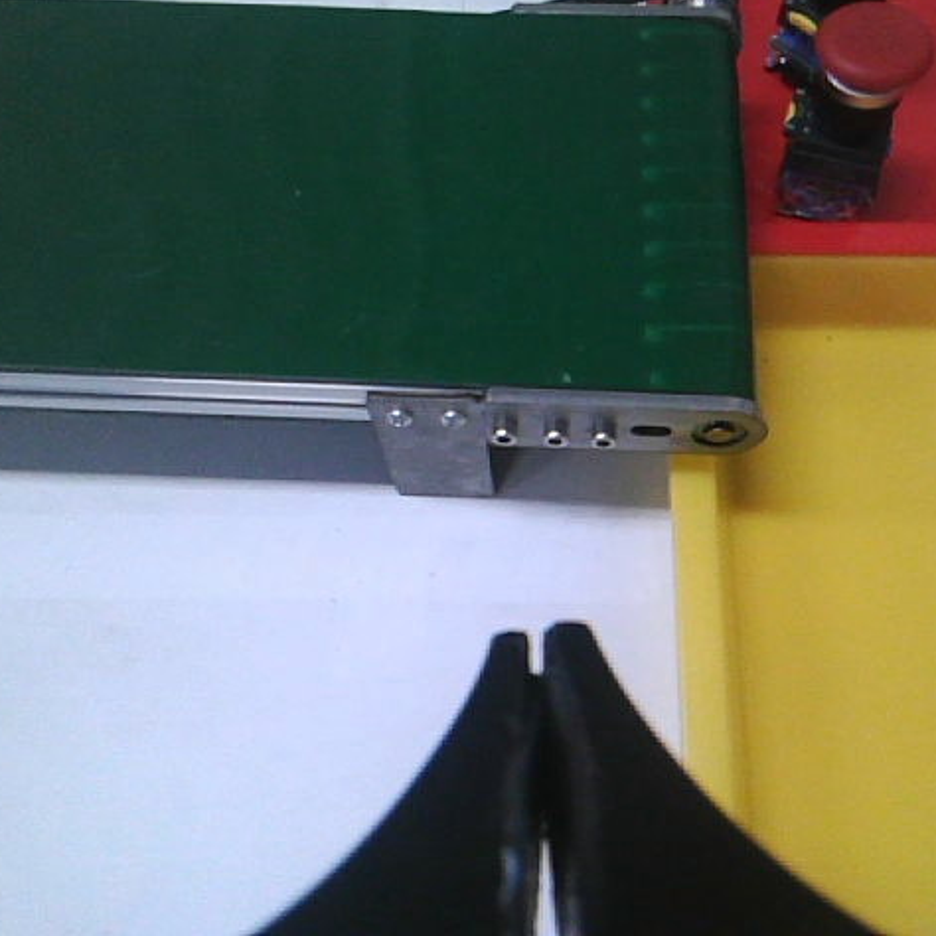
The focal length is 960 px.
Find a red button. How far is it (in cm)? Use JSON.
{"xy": [875, 48], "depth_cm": 32.1}
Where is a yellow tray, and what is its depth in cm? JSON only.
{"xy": [927, 579], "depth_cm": 32.1}
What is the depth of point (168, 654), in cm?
32.1
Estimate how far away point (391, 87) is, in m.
0.330
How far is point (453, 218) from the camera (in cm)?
30.7
